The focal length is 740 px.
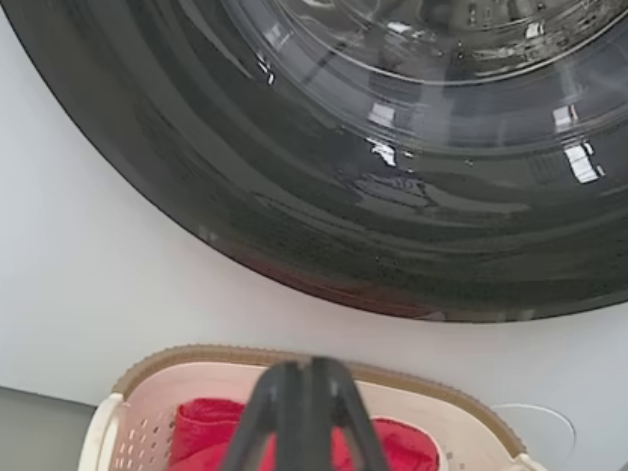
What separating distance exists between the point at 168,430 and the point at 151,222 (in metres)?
0.136

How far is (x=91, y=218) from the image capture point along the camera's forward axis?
1.439ft

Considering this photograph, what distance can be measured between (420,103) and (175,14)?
0.461 feet

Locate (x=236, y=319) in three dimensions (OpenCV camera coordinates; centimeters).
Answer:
(-5.1, 5.6, 49.0)

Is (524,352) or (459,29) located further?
(524,352)

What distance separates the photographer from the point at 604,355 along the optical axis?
50.0 cm

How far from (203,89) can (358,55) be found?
0.088 metres

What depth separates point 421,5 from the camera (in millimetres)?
385

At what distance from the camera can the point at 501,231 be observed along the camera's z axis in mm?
398

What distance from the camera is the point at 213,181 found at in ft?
1.273

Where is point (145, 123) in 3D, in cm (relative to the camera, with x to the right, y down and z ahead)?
(-8.3, -5.5, 36.8)

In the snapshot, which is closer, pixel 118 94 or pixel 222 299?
pixel 118 94

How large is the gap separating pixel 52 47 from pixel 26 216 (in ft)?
0.426

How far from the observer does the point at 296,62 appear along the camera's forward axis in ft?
1.296

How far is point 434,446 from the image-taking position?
16.44 inches

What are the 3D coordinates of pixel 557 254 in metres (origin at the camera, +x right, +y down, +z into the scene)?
(0.132, 0.011, 0.400)

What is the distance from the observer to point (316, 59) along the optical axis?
0.396m

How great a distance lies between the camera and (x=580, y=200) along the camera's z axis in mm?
389

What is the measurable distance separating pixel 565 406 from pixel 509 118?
0.782 feet

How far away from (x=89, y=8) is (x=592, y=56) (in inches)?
10.03
